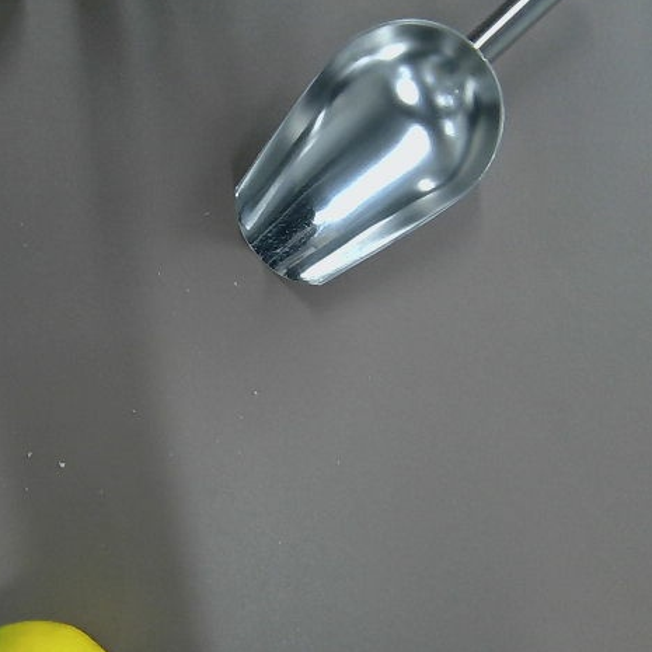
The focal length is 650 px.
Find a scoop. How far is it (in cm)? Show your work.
Location: (375, 152)
Edges: (341, 52), (480, 177)
Apparent size = √((480 - 341)² + (177 - 52)²) = 187 px
Real size ≈ 9.6 cm
Depth = focal length · real size / apparent size = 650 · 9.6 / 187 = 33.4 cm
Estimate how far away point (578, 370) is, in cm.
36.9
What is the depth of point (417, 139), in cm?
34.0
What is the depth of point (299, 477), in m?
0.372
